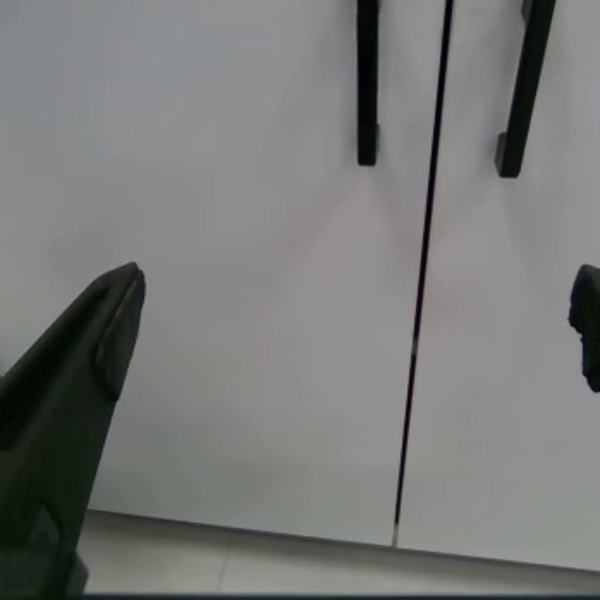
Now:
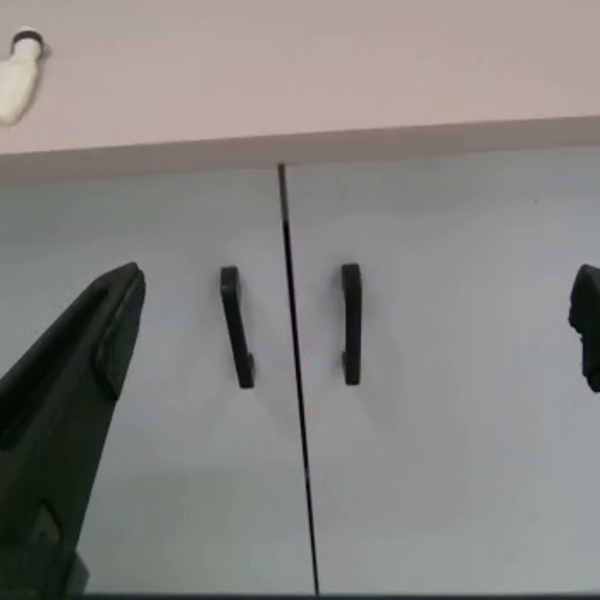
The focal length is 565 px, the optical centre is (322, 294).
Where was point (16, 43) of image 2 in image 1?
out of view
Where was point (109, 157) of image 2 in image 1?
out of view
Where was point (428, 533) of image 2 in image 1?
[548, 460]
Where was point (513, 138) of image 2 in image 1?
out of view
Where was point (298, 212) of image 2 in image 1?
out of view
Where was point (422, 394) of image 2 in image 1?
[592, 214]
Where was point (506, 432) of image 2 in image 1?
out of view
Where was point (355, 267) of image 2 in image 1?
out of view
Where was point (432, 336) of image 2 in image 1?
out of view
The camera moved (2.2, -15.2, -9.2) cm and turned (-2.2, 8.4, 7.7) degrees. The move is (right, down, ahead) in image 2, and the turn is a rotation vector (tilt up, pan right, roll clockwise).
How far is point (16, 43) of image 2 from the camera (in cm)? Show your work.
Match in image 1: out of view, so can't triangulate
Depth by eye ≈ 42.6 cm
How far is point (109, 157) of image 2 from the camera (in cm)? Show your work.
Match in image 1: out of view, so can't triangulate
Depth by eye ≈ 29.5 cm
